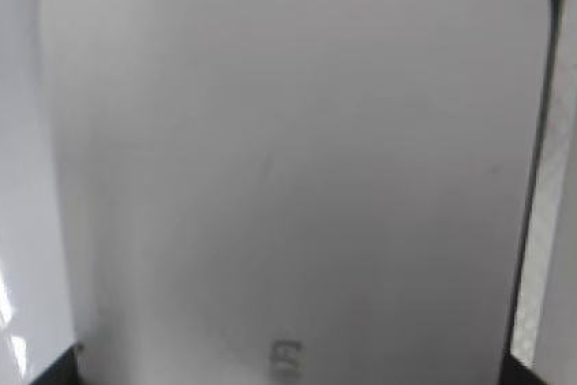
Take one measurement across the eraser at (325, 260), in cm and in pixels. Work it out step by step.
True size ≈ 6.1 cm
Opposite edges: (90, 260), (516, 260)
Apparent size = 516 − 90 = 426 px
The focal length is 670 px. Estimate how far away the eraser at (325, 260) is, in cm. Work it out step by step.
Distance from the camera = focal length × true size ÷ apparent size = 670 × 6.1 ÷ 426 = 9.6 cm
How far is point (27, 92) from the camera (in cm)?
13.5
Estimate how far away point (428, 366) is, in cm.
10.1
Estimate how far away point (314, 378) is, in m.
0.103
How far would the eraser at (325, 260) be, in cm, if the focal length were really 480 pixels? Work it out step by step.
Distance from the camera = focal length × true size ÷ apparent size = 480 × 6.1 ÷ 426 = 6.9 cm
